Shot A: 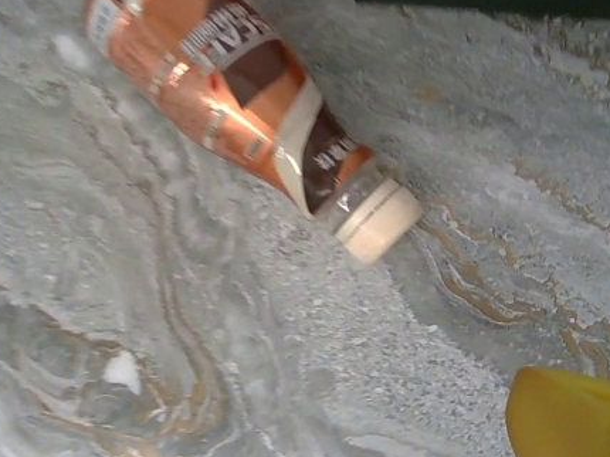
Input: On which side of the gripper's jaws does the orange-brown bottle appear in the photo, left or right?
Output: left
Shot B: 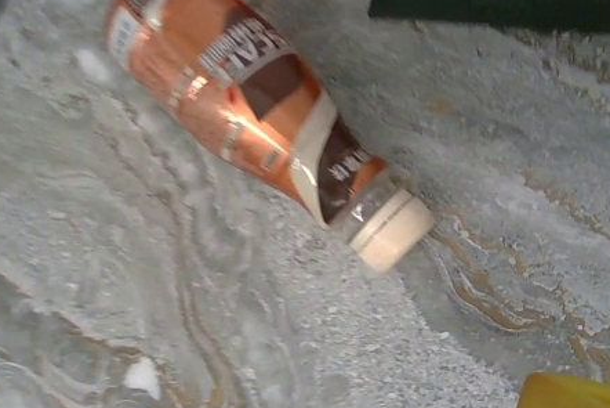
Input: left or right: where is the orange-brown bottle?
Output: left
